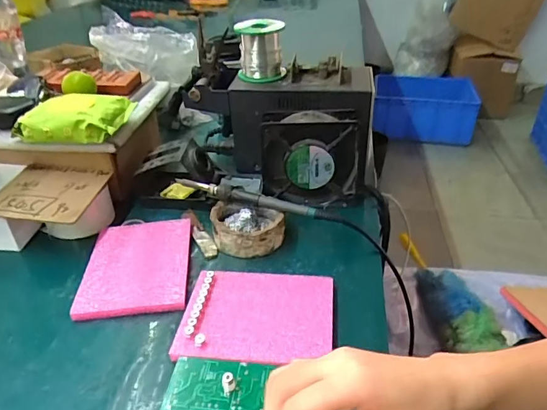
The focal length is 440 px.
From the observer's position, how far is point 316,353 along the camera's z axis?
373 millimetres

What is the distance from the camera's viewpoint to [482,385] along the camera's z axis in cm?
28.5

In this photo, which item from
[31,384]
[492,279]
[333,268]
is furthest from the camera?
[492,279]

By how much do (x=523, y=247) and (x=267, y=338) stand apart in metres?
1.743

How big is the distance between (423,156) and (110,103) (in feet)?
6.844

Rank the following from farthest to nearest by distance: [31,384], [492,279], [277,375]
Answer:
[492,279]
[31,384]
[277,375]

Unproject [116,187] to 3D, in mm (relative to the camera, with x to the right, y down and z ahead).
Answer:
(-211, -24, 595)

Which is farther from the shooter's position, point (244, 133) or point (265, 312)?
point (244, 133)

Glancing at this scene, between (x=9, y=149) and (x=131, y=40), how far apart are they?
0.970ft

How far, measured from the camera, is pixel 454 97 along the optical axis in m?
2.558

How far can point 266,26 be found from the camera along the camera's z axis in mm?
582

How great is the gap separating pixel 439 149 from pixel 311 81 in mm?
2124

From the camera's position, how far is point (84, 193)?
54.0 centimetres

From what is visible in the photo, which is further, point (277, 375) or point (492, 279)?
point (492, 279)

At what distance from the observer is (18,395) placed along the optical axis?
362mm

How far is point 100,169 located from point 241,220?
0.214 meters

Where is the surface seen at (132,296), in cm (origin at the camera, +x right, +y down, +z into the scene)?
(-14.1, 9.1, 44.1)

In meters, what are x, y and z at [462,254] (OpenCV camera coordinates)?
(0.738, 0.191, 1.719)

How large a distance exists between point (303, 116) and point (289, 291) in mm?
223

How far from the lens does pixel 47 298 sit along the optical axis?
460 mm

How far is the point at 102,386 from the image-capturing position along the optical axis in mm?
367

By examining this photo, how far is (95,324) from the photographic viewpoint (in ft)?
1.403

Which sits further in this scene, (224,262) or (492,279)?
(492,279)
